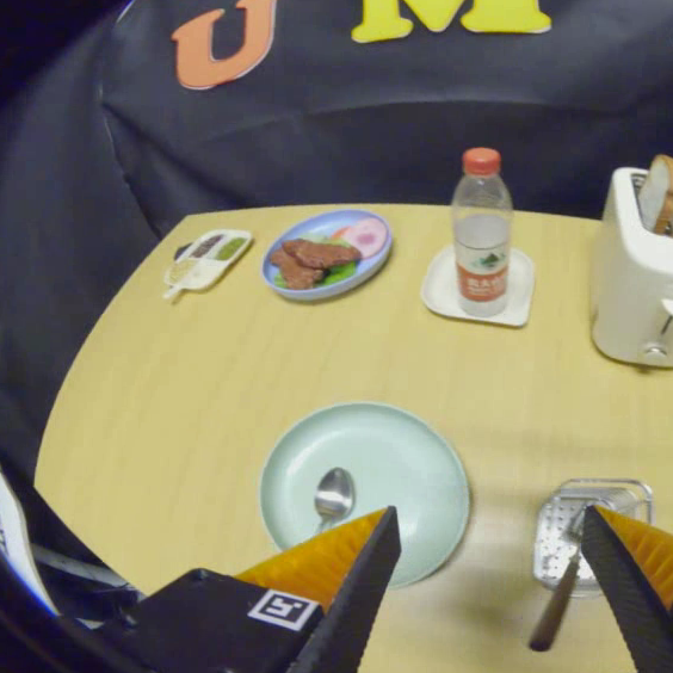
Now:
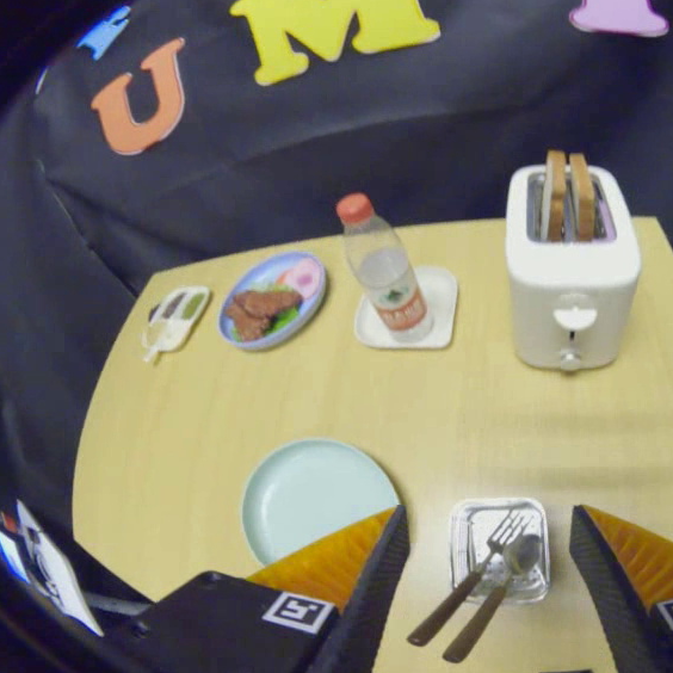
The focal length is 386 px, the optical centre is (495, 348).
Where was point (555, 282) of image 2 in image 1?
[669, 270]
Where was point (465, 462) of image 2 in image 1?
[535, 446]
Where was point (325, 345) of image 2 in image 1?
[384, 306]
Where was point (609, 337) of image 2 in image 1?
out of view
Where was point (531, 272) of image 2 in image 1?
[648, 257]
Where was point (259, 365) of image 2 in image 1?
[303, 318]
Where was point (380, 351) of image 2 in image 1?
[448, 320]
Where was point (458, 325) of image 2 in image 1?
[534, 307]
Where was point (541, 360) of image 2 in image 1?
[620, 353]
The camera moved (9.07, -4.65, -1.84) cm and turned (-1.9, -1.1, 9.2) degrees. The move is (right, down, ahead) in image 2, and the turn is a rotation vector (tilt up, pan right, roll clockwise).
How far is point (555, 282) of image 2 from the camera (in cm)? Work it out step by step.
Same point in image 1: (669, 270)
Lens distortion: too large to triangulate
Estimated depth: about 31.4 cm
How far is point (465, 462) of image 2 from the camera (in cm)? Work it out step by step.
Same point in image 1: (535, 446)
Lens distortion: too large to triangulate
Estimated depth: about 37.8 cm
